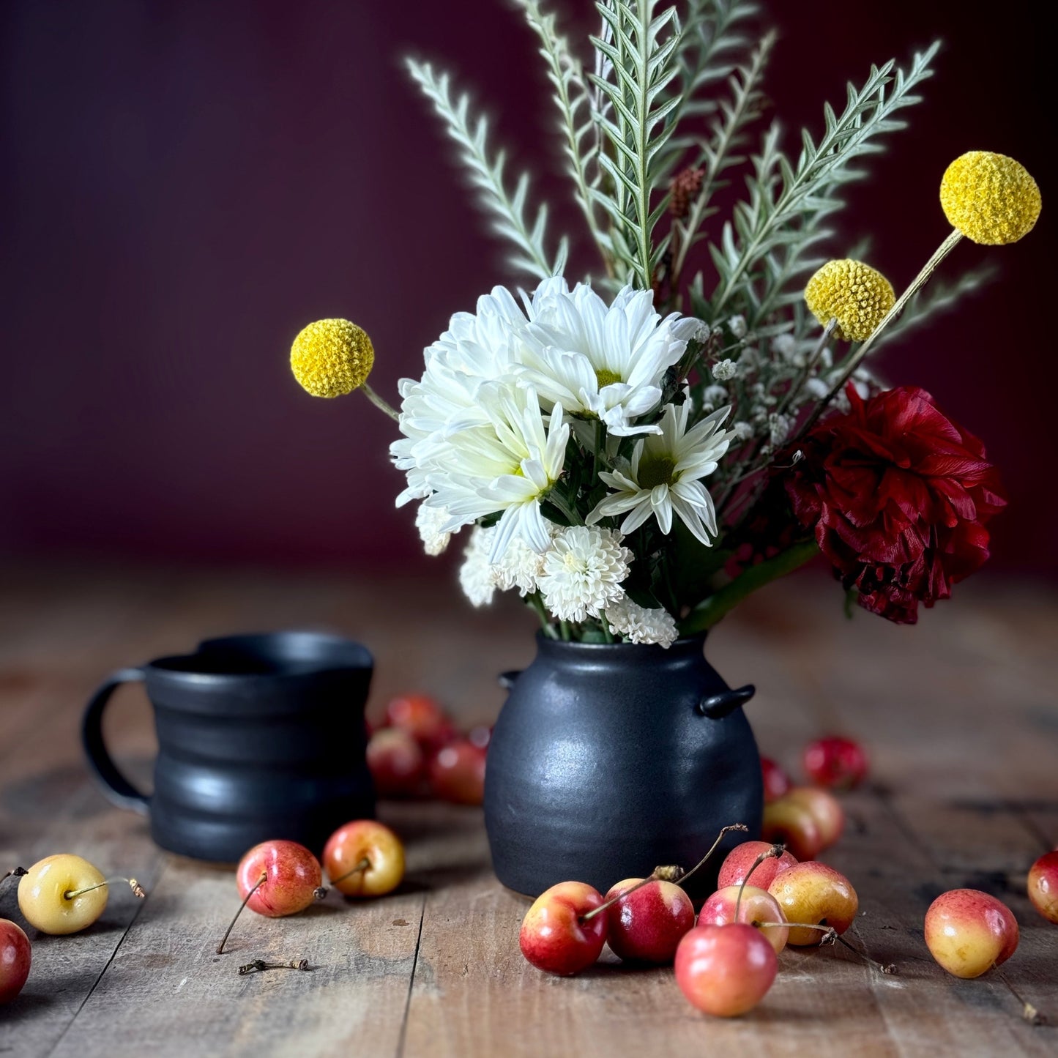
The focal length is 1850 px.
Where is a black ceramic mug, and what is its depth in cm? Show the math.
Position in the image: (249, 742)
Edge pixels: (97, 777), (363, 714)
Span in the image = √((363 − 97)² + (777 − 714)²) = 273 px
Real span ≈ 8.5 cm
Depth = focal length × real span / span in the image = 1850 × 8.5 / 273 = 57.6 cm
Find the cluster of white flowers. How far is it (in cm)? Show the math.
Position in the image: (528, 436)
Edge pixels: (528, 594), (589, 287)
Span in the image = √((589 − 528)² + (594 − 287)²) = 313 px
Real span ≈ 8.2 cm
Depth = focal length × real span / span in the image = 1850 × 8.2 / 313 = 48.5 cm
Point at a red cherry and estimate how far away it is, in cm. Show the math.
Position in the image: (725, 968)
Edge pixels: (676, 969), (777, 967)
Span in the image = √((777 − 676)² + (969 − 967)²) = 101 px
Real span ≈ 2.5 cm
Depth = focal length × real span / span in the image = 1850 × 2.5 / 101 = 45.8 cm
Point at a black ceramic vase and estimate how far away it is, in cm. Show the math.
Position in the image: (618, 766)
Edge pixels: (485, 815), (745, 720)
Span in the image = √((745 − 485)² + (815 − 720)²) = 277 px
Real span ≈ 7.8 cm
Depth = focal length × real span / span in the image = 1850 × 7.8 / 277 = 52.1 cm
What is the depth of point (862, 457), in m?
0.50
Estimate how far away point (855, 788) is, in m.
0.69
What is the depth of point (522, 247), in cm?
56.3
